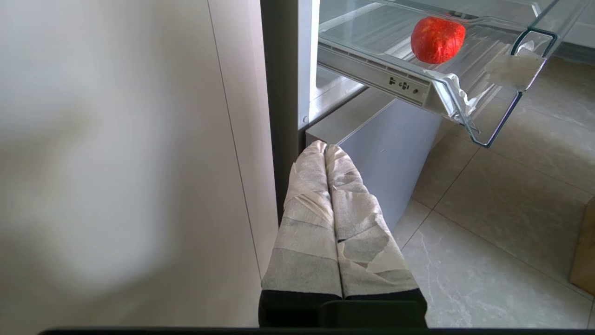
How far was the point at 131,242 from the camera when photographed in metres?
0.349

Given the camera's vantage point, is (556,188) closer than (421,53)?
No

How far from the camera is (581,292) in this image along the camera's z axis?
3.578 feet

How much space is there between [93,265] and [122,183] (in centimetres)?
10.2

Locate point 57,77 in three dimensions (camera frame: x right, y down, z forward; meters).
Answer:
(-0.173, -0.067, 0.220)

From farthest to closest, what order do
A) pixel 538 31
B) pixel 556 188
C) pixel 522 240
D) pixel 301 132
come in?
pixel 556 188
pixel 522 240
pixel 301 132
pixel 538 31

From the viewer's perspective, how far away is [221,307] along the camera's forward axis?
1.988ft

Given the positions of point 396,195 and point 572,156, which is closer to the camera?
point 396,195

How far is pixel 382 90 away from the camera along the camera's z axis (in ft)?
1.361

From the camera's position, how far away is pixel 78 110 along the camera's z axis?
0.241m

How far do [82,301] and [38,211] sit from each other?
13.9 centimetres

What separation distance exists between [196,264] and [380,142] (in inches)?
15.45

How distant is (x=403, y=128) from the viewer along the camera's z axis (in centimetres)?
65.8

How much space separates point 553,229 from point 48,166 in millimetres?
1666

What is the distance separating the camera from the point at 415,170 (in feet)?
3.219

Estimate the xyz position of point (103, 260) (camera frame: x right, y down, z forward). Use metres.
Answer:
(-0.211, 0.100, 0.332)

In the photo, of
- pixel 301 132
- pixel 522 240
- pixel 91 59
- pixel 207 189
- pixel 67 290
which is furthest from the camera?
pixel 522 240

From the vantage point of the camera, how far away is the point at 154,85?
0.912 feet

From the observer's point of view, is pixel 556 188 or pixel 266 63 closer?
pixel 266 63

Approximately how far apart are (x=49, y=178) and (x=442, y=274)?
4.008 ft

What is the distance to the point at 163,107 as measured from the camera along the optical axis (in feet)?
0.969

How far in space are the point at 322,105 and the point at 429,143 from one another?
0.597m

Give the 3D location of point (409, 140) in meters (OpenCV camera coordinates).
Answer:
(0.275, -0.070, 0.740)
